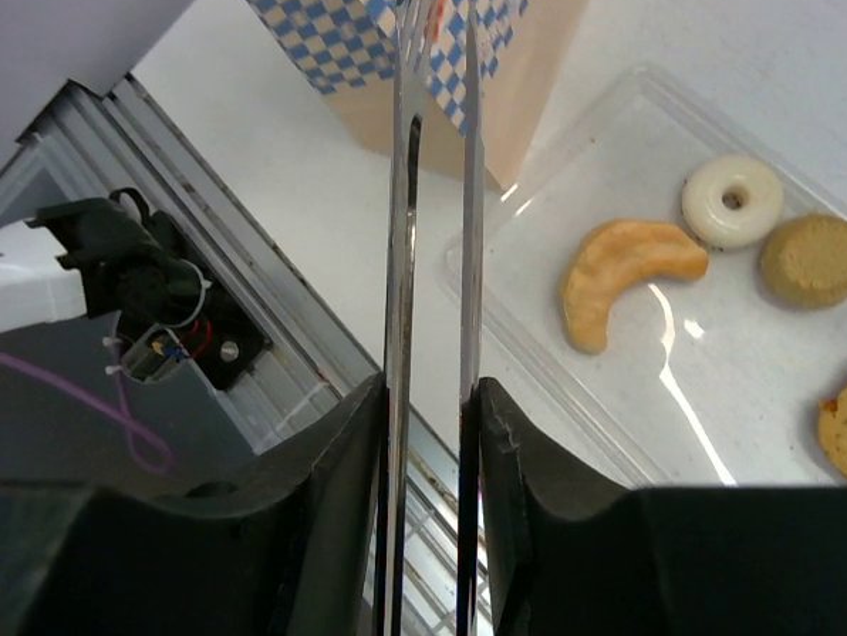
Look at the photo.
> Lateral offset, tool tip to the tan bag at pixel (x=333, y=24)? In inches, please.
left: 2.9
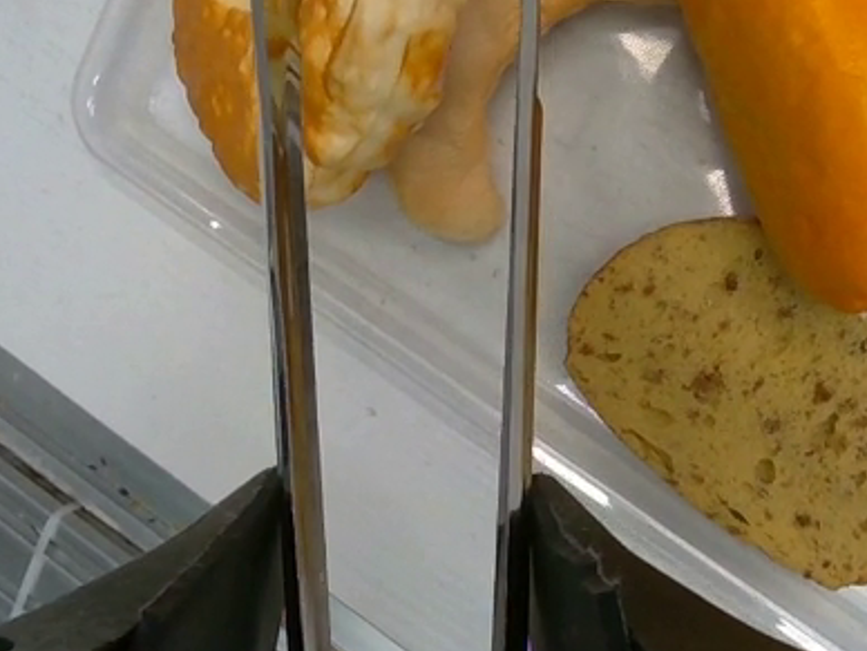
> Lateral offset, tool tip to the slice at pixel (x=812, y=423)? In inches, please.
right: 4.3
